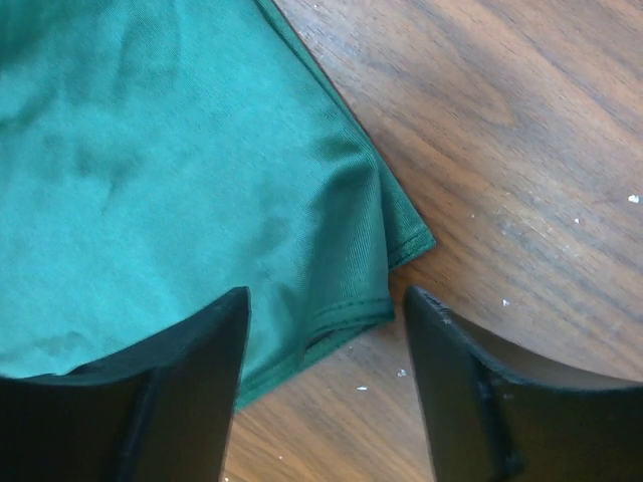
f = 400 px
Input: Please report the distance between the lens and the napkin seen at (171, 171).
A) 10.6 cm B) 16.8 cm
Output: B) 16.8 cm
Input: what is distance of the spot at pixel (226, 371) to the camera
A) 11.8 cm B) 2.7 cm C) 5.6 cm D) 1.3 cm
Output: A) 11.8 cm
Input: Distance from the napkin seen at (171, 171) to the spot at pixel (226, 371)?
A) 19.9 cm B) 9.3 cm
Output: B) 9.3 cm
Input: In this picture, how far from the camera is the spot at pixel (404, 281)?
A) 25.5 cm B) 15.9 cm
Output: B) 15.9 cm
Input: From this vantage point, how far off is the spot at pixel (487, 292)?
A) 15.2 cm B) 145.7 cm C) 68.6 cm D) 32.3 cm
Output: A) 15.2 cm
